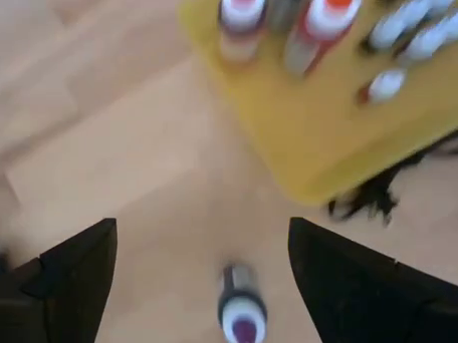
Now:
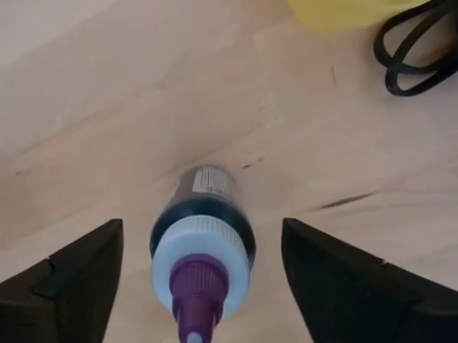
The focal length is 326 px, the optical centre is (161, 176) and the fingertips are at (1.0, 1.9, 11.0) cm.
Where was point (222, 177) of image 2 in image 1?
[245, 273]
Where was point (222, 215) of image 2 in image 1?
[250, 296]
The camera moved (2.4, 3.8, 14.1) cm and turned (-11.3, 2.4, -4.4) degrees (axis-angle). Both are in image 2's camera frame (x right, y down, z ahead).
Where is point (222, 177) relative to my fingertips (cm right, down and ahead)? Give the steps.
Match in image 1: (245, 273)
Lens distortion: small, but the point shifts too little to triangulate reliably
Depth ≈ 15.9 cm
Right of the camera = (x − centre x) × depth ÷ focal length = (222 − 161) × 15.9 ÷ 326 = 3.0 cm
Down from the camera = (y − centre y) × depth ÷ focal length = (177 − 176) × 15.9 ÷ 326 = 0.0 cm
From the fingertips = (right, down, depth) − fingertips = (3.0, 0.0, 15.9) − (1.0, 1.9, 11.0) = (2.0, -1.9, 4.9) cm
Between the fingers? no
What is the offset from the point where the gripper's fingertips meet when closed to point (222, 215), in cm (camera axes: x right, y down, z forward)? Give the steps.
Match in image 1: (250, 296)
Lens distortion: too large to triangulate
Depth ≈ 9.8 cm
Right of the camera = (x − centre x) × depth ÷ focal length = (222 − 161) × 9.8 ÷ 326 = 1.8 cm
Down from the camera = (y − centre y) × depth ÷ focal length = (215 − 176) × 9.8 ÷ 326 = 1.2 cm
From the fingertips = (right, down, depth) − fingertips = (1.8, 1.2, 9.8) − (1.0, 1.9, 11.0) = (0.8, -0.7, -1.2) cm
Between the fingers? maybe
